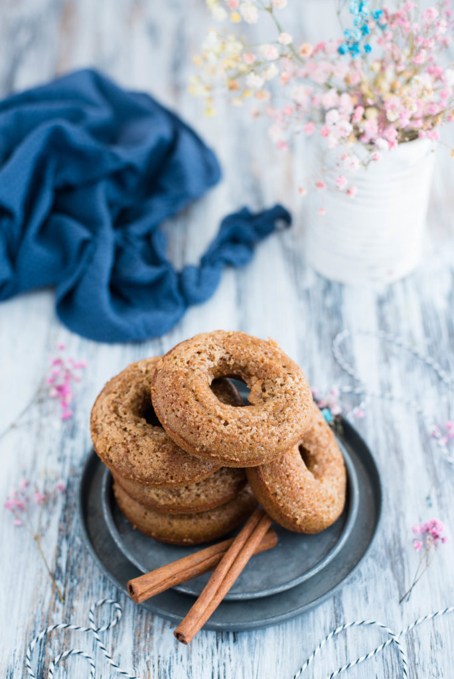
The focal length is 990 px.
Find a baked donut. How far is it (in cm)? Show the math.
Position in the image: (225, 420)
Endpoints: (152, 378), (308, 418)
Size in the image = sqrt((308 - 152)^2 + (418 - 378)^2) = 161 px
Actual size ≈ 7.7 cm
Distance = focal length * actual size / size in the image = 990 * 7.7 / 161 = 47.3 cm
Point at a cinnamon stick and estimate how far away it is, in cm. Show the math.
Position in the image: (188, 568)
Endpoints: (128, 591), (276, 534)
Size in the image = sqrt((276 - 128)^2 + (591 - 534)^2) = 159 px
Actual size ≈ 8.0 cm
Distance = focal length * actual size / size in the image = 990 * 8.0 / 159 = 49.8 cm
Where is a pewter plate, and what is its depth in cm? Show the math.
Position in the image: (239, 606)
Endpoints: (97, 561), (372, 539)
Size in the image = sqrt((372 - 97)^2 + (561 - 539)^2) = 276 px
Actual size ≈ 14.6 cm
Distance = focal length * actual size / size in the image = 990 * 14.6 / 276 = 52.4 cm
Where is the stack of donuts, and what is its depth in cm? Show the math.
Position in the image: (217, 442)
Endpoints: (92, 418), (343, 467)
Size in the image = sqrt((343 - 92)^2 + (467 - 418)^2) = 256 px
Actual size ≈ 12.9 cm
Distance = focal length * actual size / size in the image = 990 * 12.9 / 256 = 49.9 cm
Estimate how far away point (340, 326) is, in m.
0.677
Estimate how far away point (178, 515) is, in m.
0.515
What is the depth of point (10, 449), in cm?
60.1
